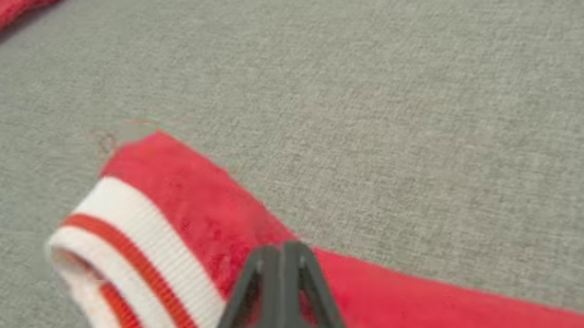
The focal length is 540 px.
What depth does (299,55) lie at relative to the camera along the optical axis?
23.2cm

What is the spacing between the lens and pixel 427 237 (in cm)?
14.9

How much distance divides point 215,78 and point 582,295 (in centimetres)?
16.3

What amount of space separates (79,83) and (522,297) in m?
0.221

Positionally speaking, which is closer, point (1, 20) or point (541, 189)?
point (541, 189)

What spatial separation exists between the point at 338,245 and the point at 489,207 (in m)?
0.043

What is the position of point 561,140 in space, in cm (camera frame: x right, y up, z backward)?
(7.9, 0.6, -16.3)

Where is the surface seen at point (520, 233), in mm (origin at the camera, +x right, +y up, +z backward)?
(60, -18, -143)

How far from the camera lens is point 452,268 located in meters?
0.140

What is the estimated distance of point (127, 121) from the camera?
0.745ft

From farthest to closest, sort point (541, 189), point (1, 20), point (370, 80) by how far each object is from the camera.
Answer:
point (1, 20) → point (370, 80) → point (541, 189)

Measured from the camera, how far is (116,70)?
0.263m

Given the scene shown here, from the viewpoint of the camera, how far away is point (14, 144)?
9.42 inches

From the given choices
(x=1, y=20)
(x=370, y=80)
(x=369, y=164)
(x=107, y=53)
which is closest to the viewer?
(x=369, y=164)

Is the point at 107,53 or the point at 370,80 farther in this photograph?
the point at 107,53

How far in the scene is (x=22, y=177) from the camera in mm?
218

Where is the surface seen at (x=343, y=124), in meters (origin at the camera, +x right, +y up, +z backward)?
(0.018, 0.014, -0.192)

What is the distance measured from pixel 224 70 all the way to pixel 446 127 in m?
0.103

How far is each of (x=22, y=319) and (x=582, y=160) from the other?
174 millimetres

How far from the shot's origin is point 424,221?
0.153 m

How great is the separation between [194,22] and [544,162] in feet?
0.618

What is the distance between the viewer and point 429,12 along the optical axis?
23.3cm

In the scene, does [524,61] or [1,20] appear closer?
[524,61]
